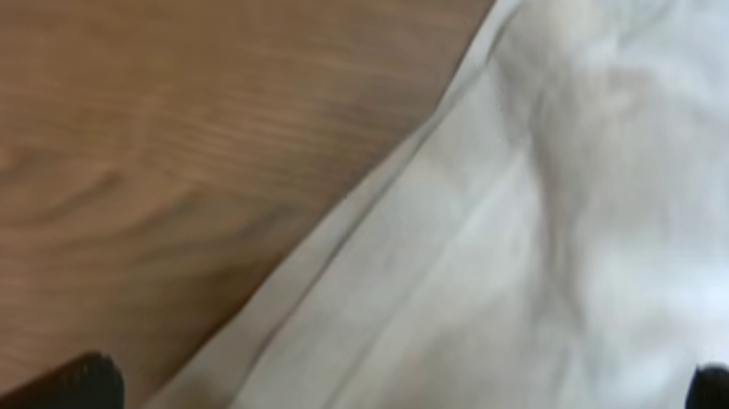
| the spot at pixel (320,48) → the spot at pixel (466,309) length (mm) | 107 |
| the spot at pixel (717,185) depth from viewpoint (mm) | 201 |
| the spot at pixel (353,50) depth value (mm) | 214 |
| measured depth of the spot at pixel (466,309) (mm) | 204 |
| the spot at pixel (700,269) to the spot at pixel (353,50) straight line (mm) | 145 |
| the spot at pixel (320,48) depth value (mm) | 215 |
| 3D dist the spot at pixel (401,17) to the spot at pixel (717,185) (mm) | 128 |
